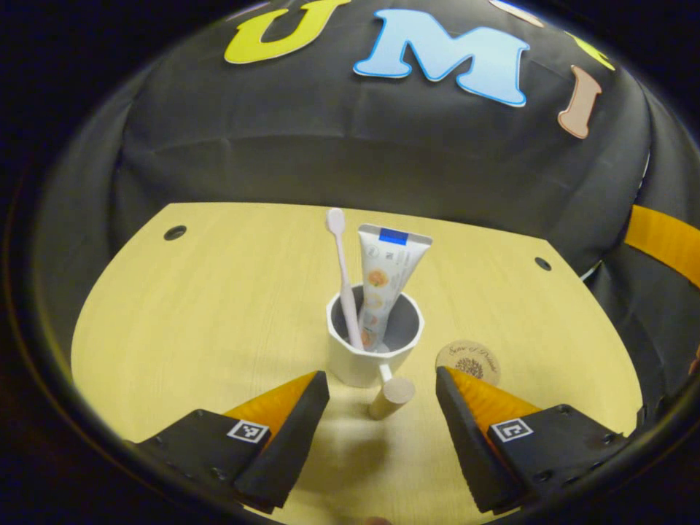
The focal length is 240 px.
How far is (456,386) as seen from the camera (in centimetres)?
10.4

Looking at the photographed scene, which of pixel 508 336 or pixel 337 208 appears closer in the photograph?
pixel 337 208

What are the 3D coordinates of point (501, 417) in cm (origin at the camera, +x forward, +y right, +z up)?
(6.5, 6.4, -7.9)

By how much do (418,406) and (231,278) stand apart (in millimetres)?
331

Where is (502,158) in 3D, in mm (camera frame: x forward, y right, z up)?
(423, 355, 293)

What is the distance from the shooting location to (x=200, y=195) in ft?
1.827

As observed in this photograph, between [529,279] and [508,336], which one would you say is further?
[529,279]

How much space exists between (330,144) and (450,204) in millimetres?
336

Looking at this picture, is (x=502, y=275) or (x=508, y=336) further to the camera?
(x=502, y=275)

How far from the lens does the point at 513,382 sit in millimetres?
217

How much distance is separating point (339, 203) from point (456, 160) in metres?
0.307

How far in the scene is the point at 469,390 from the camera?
9.6 cm

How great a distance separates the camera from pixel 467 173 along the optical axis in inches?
18.56

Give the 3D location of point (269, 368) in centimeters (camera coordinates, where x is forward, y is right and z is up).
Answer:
(23.1, -9.7, -13.5)

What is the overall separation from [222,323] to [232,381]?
0.305 feet

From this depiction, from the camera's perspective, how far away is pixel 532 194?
472mm

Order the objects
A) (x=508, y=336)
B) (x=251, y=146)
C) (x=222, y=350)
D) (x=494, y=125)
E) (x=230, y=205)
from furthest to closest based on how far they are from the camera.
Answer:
(x=230, y=205) → (x=251, y=146) → (x=494, y=125) → (x=508, y=336) → (x=222, y=350)

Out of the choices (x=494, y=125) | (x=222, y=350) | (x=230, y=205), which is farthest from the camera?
(x=230, y=205)

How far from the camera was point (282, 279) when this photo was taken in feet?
1.140

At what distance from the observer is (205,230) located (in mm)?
439

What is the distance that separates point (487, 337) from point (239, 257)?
0.427 meters

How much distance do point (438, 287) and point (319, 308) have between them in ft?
0.643

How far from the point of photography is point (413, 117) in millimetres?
401
